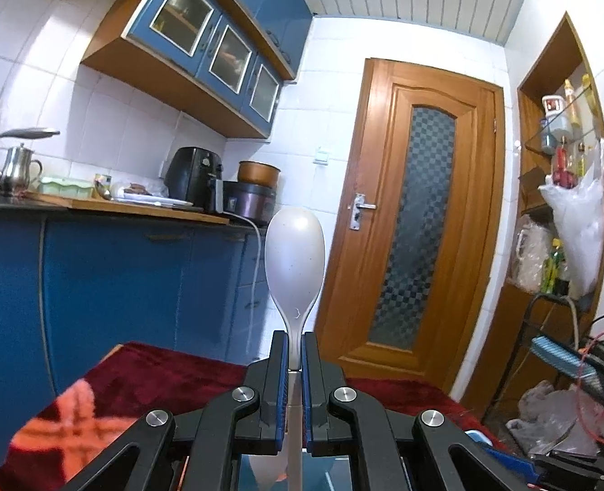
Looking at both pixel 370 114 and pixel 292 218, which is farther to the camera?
pixel 370 114

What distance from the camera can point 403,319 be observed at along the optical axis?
4.335ft

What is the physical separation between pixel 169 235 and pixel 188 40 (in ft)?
2.447

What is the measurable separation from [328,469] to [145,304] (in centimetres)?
70.6

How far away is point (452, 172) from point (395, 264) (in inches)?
22.67

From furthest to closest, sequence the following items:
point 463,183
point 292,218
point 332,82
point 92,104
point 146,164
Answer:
point 332,82 → point 463,183 → point 146,164 → point 92,104 → point 292,218

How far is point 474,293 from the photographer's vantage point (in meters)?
1.231

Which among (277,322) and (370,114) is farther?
(277,322)

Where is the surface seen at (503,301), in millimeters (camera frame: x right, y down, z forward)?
(953, 241, 1047)

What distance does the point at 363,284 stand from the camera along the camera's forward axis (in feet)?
4.414

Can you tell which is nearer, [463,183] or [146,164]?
[146,164]

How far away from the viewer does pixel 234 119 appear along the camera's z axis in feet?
4.270

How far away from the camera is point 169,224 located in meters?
0.717

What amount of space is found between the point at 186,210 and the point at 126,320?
0.377 m

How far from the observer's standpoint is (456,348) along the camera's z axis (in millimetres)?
1242

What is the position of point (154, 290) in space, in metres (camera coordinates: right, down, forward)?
(-0.418, 0.122, 0.705)

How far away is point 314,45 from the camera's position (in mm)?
1501

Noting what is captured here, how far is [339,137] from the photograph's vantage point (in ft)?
4.798

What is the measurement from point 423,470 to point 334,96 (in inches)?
67.23

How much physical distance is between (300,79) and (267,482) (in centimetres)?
183.9

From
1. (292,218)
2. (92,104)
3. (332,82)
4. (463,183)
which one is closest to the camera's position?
(292,218)

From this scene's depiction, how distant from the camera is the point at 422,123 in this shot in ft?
4.221

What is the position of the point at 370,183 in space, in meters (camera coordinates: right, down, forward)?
(0.338, -0.311, 1.331)
